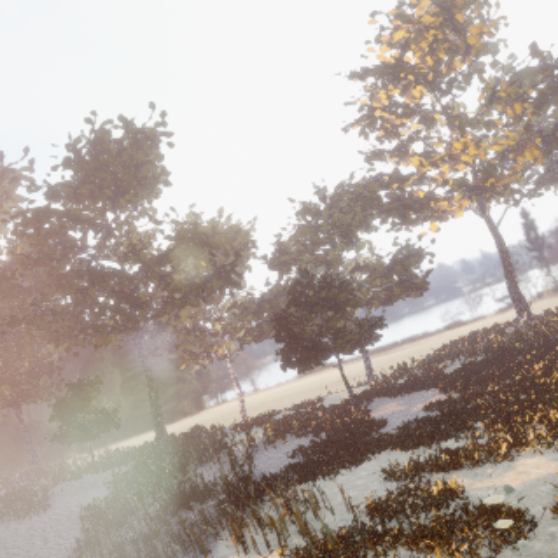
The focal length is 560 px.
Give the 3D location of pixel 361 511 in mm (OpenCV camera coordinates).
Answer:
(2271, 6922, 17083)

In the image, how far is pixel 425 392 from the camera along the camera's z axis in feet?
115

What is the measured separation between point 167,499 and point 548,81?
50.1 metres

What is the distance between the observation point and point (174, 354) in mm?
57470

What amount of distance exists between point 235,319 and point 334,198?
53.7 ft

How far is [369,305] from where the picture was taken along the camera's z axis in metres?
53.1

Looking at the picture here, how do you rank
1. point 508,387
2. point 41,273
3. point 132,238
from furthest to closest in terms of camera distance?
point 41,273, point 132,238, point 508,387

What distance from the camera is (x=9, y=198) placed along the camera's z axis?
5630 centimetres

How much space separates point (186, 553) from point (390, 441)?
9.31 m

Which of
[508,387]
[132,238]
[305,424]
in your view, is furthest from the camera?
[132,238]

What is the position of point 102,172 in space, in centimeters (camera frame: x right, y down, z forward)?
(-1371, -817, 4141)

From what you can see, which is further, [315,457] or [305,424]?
[305,424]

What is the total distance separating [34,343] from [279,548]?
154 feet

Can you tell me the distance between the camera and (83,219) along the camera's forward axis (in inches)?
1639

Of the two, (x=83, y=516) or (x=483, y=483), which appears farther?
(x=83, y=516)

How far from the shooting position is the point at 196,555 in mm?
17873

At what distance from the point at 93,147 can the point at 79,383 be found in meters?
19.8

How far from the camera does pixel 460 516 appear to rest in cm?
1469

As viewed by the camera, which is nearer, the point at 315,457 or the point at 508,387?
the point at 315,457

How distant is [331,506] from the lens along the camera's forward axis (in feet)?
56.9

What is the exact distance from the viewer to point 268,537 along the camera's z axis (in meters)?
17.2

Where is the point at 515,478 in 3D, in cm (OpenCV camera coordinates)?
(619, 547, 1652)

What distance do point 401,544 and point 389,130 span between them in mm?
51741
